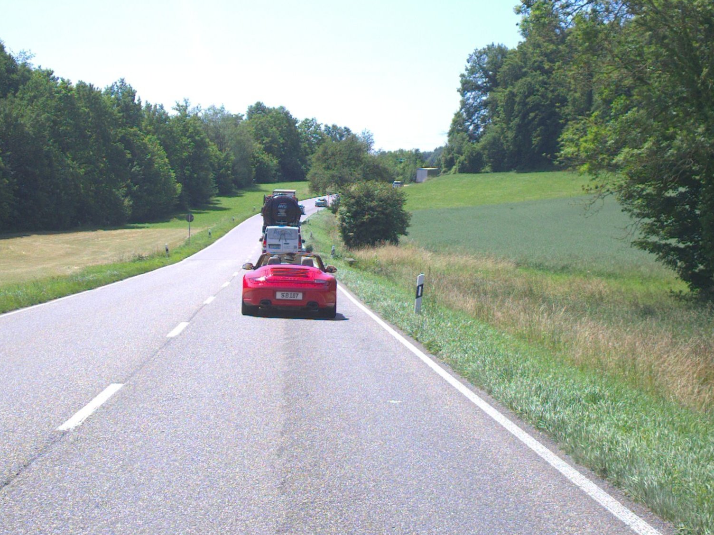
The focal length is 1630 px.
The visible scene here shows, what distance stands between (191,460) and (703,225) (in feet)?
179

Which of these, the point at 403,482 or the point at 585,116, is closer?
the point at 403,482

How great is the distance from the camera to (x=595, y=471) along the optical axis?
37.0 feet

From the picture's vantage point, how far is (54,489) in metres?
9.65

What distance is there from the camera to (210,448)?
39.0 feet

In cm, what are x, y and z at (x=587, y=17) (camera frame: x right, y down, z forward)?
(912, -985, 6456)

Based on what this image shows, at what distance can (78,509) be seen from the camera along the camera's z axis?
902 cm

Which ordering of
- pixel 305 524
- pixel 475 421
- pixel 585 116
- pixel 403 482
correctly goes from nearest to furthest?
pixel 305 524, pixel 403 482, pixel 475 421, pixel 585 116

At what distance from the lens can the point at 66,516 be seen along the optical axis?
878 cm

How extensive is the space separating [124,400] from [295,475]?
4871mm

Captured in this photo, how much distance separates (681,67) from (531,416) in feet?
163

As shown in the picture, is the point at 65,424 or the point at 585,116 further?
the point at 585,116

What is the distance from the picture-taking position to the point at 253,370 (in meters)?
18.8

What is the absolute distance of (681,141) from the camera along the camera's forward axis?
64562 mm

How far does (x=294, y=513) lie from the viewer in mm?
9077

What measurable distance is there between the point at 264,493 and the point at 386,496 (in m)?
0.73

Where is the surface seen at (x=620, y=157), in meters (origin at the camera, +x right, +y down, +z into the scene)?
(9.70, -4.03, 60.09)

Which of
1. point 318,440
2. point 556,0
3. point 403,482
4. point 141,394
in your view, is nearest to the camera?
point 403,482

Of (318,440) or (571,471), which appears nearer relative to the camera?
(571,471)

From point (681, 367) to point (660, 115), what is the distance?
41.1 meters

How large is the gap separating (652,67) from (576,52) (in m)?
3.30

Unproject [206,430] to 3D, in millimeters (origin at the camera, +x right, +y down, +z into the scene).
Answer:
(-1204, 1293, 12953)

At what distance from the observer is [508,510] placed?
9.33 meters
